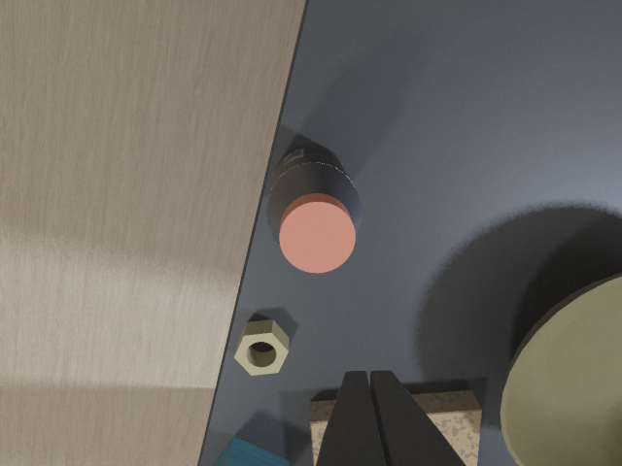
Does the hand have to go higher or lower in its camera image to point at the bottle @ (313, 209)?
up

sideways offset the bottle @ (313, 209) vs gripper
1.4 centimetres to the left

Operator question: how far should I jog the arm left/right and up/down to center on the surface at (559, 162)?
13.9 centimetres to the right, 1.0 centimetres up

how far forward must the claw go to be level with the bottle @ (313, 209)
roughly 7.4 centimetres

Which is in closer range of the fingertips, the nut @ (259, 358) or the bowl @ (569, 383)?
the nut

